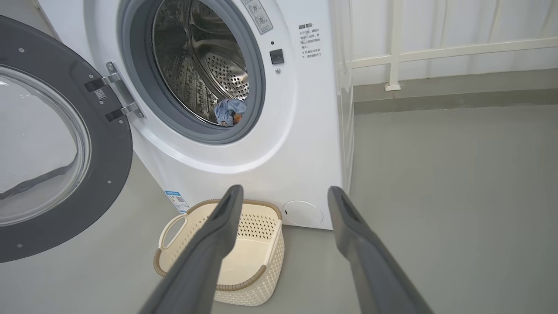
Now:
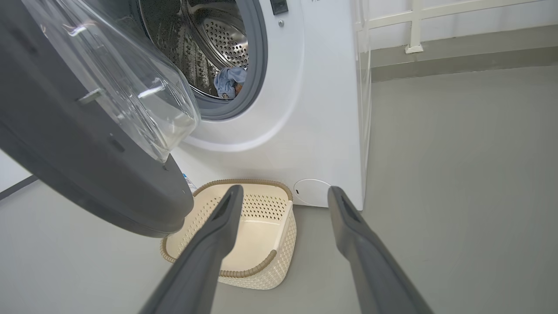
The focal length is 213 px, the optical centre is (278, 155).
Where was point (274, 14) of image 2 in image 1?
[273, 63]
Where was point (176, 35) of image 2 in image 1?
[180, 65]
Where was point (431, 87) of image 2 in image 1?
[408, 121]
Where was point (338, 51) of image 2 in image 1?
[323, 95]
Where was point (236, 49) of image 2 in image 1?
[234, 80]
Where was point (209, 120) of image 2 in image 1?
[207, 144]
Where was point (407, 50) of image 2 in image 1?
[386, 88]
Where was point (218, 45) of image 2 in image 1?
[217, 76]
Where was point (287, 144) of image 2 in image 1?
[278, 168]
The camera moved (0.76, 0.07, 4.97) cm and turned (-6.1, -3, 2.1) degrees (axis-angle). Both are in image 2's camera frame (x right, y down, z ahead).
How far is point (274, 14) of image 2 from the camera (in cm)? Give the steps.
Same point in image 1: (273, 63)
Lens distortion: small
Corrected for the turn = (273, 63) rotated by (6.1, 3, -2.1) degrees = (280, 35)
Shift in y = 35 - 14 = 21 px
Pixels from centre = 35 - 155 = -120 px
Depth = (focal length * move down - pixels from centre * move ahead) / shift = (213 * 0.07 - (-120) * 4.97) / 21 = (14.91 - (-596.4)) / 21 = 611.31 / 21 = 29.1 cm
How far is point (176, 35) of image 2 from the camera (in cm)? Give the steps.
Same point in image 1: (180, 65)
Lens distortion: small
Corrected for the turn = (180, 65) rotated by (6.1, 3, -2.1) degrees = (185, 43)
Shift in x = 185 - 176 = 9 px, too small to triangulate
Depth by eye ≈ 57.4 cm
